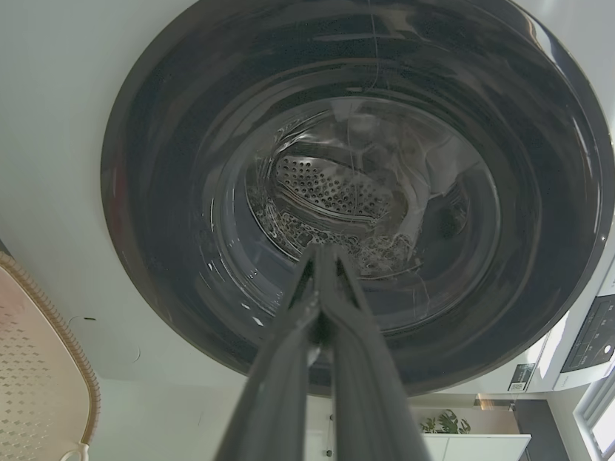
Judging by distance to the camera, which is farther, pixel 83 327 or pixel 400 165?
pixel 83 327

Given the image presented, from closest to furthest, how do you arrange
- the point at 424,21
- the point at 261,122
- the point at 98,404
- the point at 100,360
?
the point at 424,21, the point at 261,122, the point at 98,404, the point at 100,360

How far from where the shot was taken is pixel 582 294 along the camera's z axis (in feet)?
1.203

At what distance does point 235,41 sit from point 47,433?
0.499m

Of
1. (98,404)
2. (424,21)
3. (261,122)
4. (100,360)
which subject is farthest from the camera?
(100,360)

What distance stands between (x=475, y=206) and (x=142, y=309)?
1.408 ft

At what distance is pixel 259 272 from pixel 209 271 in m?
0.061

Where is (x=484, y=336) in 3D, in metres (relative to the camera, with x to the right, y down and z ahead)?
(0.203, 0.122, 0.400)

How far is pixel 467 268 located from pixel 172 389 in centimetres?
79.1

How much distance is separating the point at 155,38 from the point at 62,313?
1.423 feet

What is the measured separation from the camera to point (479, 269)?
1.233 feet

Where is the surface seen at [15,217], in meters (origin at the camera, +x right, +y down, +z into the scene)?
(-0.341, -0.016, 0.420)

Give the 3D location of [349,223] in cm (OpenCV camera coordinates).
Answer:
(5.0, -0.8, 42.4)

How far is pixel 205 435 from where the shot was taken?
1.035 metres

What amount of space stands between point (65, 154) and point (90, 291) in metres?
0.202

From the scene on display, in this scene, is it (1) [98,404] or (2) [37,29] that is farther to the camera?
(1) [98,404]

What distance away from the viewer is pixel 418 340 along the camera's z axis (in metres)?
0.433

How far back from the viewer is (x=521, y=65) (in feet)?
0.830

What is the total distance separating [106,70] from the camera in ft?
1.006

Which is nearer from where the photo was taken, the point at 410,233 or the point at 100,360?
the point at 410,233

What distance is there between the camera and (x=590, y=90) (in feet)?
0.822

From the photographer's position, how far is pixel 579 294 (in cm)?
33.5

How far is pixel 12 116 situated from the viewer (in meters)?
0.345
